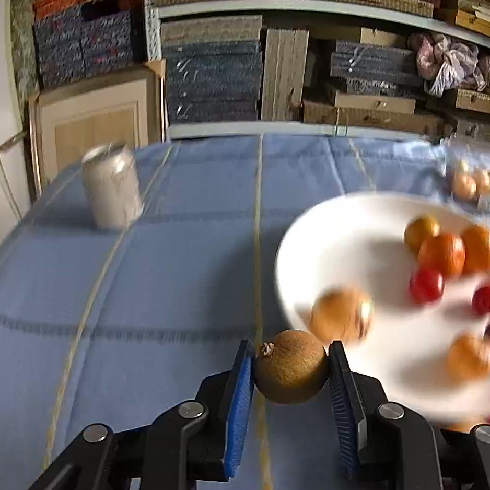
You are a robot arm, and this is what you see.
Which is the far one, the white bowl or the small brown fruit located at column 291, row 364?
the white bowl

Which is the far one, the red tomato located at column 425, row 283 or the white can?
the white can

teleop here, will the small brown fruit located at column 291, row 364 fit between the pads at 0.05 meters open?
yes

Tell me the distance between the white can located at column 108, row 168 and the white bowl located at column 349, row 239.
0.265 meters

